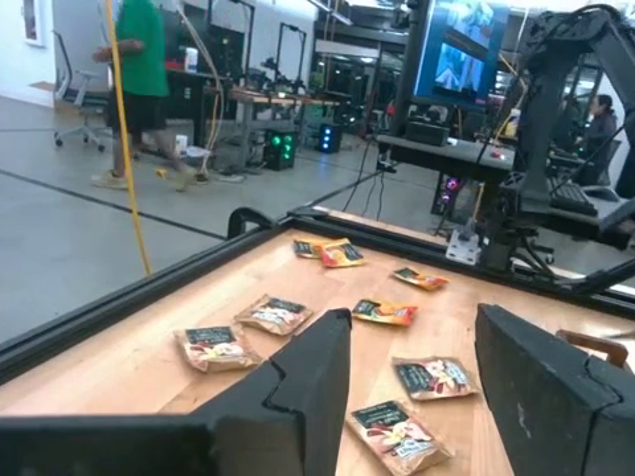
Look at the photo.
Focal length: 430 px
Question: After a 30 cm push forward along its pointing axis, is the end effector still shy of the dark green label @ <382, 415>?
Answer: No.

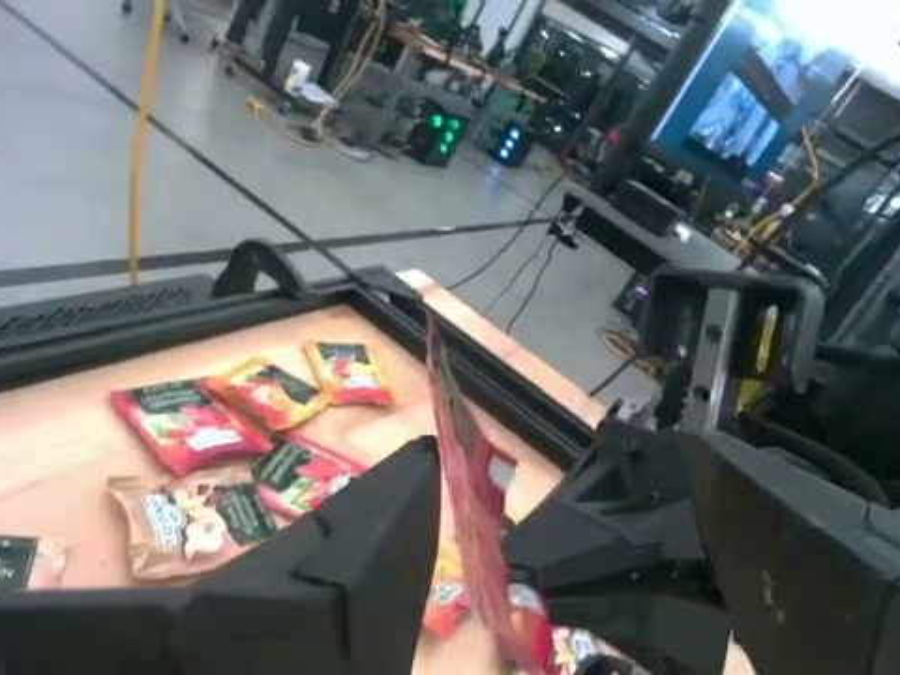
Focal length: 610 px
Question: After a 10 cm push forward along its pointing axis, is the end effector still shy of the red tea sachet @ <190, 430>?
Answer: Yes.

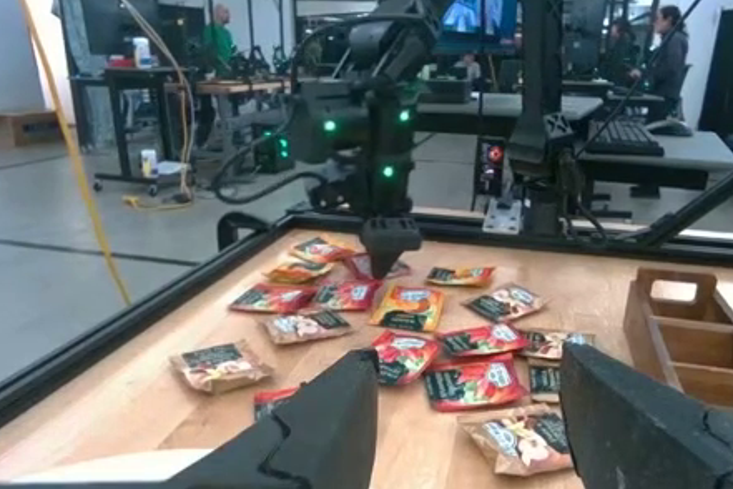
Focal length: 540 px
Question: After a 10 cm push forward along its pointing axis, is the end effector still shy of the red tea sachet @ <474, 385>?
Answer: Yes.

